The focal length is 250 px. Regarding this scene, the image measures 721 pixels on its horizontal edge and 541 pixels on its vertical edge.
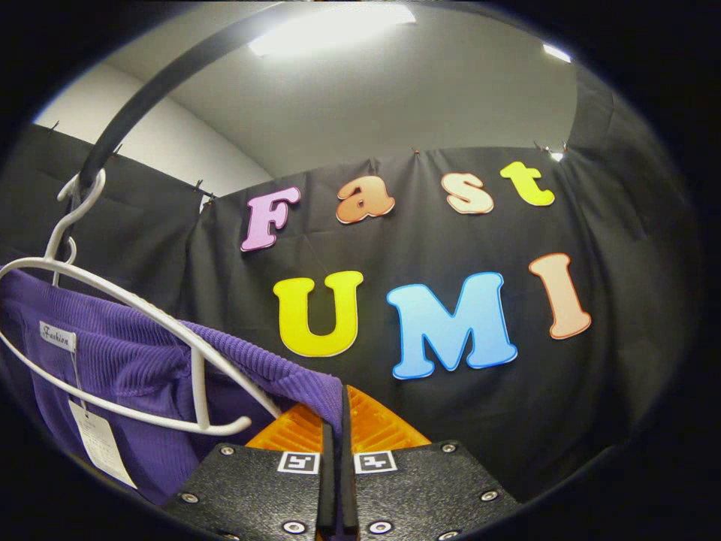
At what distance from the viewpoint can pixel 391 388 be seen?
0.546 metres

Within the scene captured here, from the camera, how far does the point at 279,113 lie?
207.0cm

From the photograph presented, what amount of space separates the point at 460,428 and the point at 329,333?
0.482 metres

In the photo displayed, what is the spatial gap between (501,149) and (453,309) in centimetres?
85.8

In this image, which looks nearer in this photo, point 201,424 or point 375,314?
point 201,424

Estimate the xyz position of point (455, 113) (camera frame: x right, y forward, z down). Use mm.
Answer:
(1124, 2023, -1992)

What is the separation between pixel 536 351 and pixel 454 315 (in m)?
0.272

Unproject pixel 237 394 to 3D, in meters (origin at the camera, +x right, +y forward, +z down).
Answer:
(-0.076, 0.119, 0.090)

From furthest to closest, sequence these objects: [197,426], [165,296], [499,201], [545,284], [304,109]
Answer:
1. [304,109]
2. [165,296]
3. [499,201]
4. [545,284]
5. [197,426]

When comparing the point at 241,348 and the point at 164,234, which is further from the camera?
the point at 164,234

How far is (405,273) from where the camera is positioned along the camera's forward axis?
0.697m

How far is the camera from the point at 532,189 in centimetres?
69.6

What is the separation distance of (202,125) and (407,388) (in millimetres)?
3231

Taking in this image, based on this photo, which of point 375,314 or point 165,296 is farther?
point 165,296

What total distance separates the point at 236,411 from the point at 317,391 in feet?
0.217

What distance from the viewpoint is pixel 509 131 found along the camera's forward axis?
6.822 ft

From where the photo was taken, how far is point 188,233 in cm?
118.1

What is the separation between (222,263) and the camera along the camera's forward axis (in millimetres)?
928

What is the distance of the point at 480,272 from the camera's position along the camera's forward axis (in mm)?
629

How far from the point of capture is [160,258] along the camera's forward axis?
0.966 m

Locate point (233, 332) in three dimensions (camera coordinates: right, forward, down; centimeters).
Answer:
(-45.6, 76.4, 25.6)

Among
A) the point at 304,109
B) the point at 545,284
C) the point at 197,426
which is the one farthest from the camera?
the point at 304,109

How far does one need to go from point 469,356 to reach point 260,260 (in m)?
0.812
